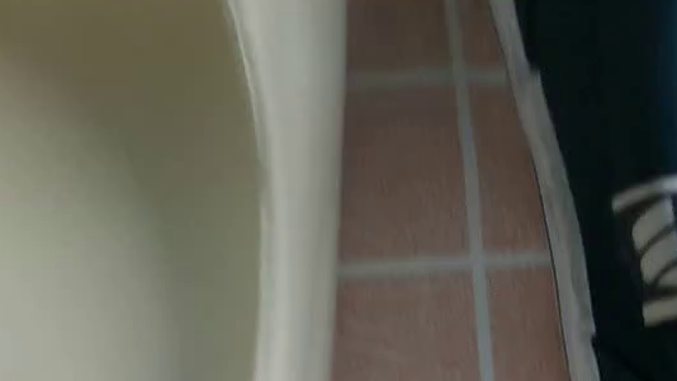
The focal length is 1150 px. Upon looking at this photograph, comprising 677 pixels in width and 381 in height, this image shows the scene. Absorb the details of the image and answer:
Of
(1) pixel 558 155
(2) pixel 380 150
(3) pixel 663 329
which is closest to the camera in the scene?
(3) pixel 663 329

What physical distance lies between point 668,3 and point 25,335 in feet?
0.396

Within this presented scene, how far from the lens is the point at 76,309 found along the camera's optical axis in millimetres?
205

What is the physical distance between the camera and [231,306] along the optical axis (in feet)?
0.647

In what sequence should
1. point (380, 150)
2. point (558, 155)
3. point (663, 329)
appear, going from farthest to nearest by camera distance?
point (380, 150) → point (558, 155) → point (663, 329)

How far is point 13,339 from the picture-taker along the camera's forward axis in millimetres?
203

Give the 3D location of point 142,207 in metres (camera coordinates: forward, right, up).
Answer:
(0.211, -0.036, -0.003)

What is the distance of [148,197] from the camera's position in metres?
0.211

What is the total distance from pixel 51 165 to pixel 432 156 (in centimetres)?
7.5

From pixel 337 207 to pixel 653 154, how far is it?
6.9 cm

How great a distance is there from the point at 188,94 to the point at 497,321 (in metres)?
0.074

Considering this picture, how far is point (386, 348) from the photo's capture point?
22.4 centimetres

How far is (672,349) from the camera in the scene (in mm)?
163

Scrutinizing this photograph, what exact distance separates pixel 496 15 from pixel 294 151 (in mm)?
57

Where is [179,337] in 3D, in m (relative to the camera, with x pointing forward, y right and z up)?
(0.204, -0.029, -0.026)

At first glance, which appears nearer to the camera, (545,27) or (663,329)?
(663,329)

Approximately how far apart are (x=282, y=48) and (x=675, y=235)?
0.233 ft

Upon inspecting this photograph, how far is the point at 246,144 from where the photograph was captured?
0.630ft

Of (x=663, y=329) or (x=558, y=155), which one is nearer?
(x=663, y=329)

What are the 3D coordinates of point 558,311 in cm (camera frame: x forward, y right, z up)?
(22.4, 4.3, -2.4)

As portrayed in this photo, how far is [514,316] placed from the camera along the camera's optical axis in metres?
0.227

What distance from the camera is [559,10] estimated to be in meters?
0.191
